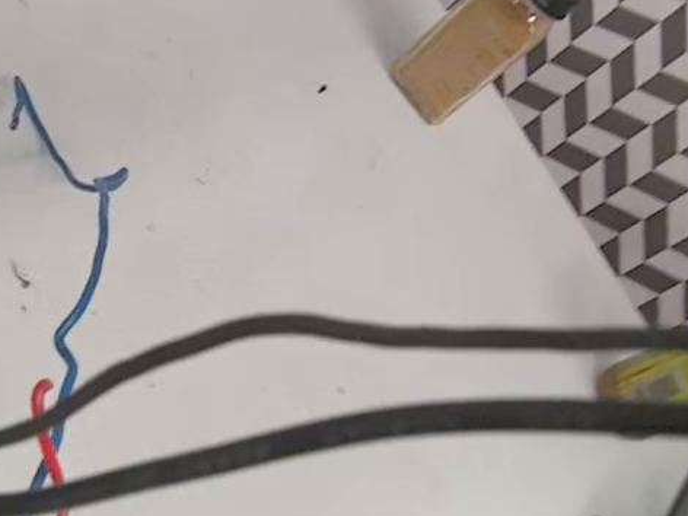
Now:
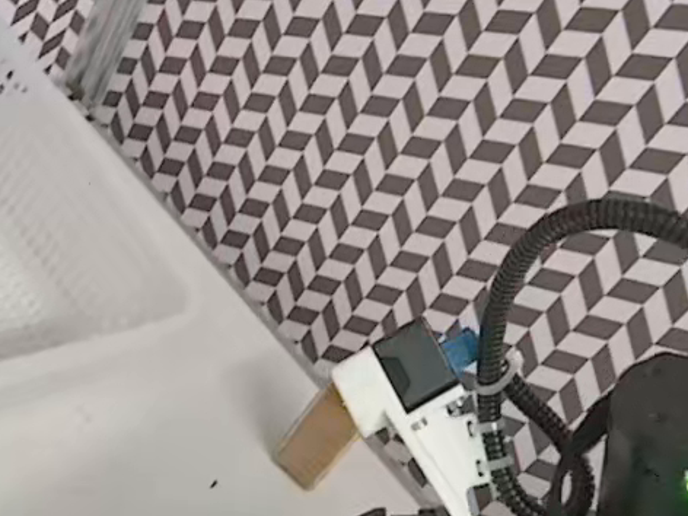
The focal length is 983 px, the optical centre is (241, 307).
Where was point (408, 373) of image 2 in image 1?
moved
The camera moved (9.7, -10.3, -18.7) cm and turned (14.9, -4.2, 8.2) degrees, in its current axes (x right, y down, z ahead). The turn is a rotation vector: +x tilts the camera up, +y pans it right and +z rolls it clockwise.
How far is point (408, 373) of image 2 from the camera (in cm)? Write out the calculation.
Same point in image 1: it moved, so can't triangulate
Depth ≈ 39.6 cm
